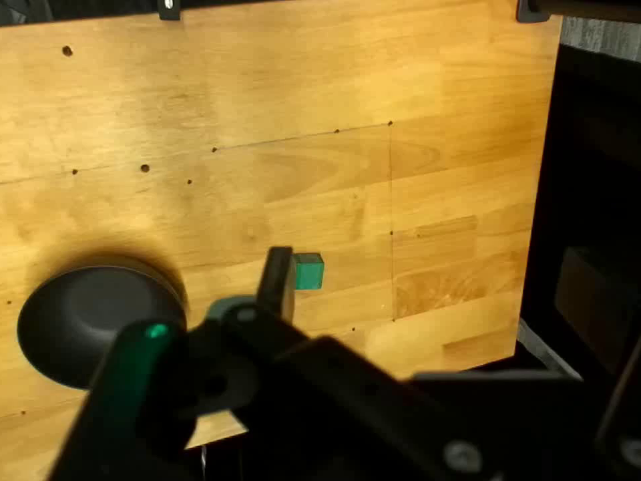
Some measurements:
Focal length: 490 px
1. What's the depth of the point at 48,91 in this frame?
Estimated at 467 mm.
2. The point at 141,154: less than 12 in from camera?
no
